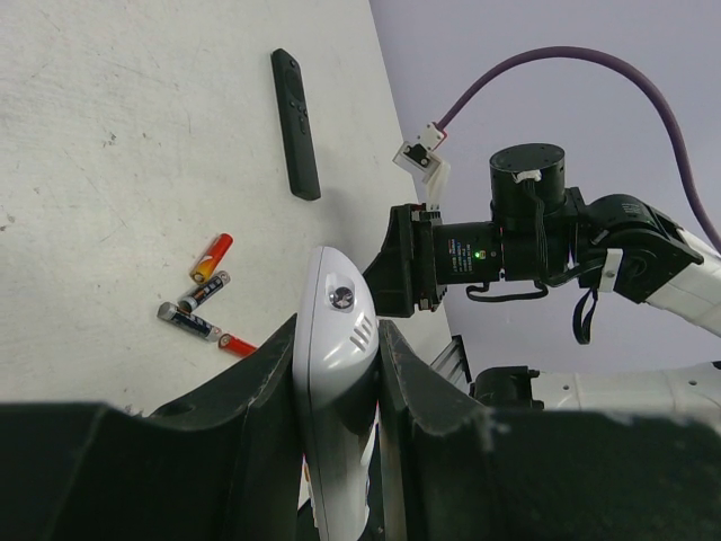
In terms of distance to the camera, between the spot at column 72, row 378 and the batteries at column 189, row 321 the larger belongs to the batteries at column 189, row 321.
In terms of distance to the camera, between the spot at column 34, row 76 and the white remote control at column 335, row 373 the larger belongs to the spot at column 34, row 76.
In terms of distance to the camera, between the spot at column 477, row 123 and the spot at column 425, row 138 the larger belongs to the spot at column 477, row 123.
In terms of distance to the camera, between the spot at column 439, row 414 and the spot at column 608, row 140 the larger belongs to the spot at column 608, row 140.
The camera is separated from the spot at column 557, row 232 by 362 mm.
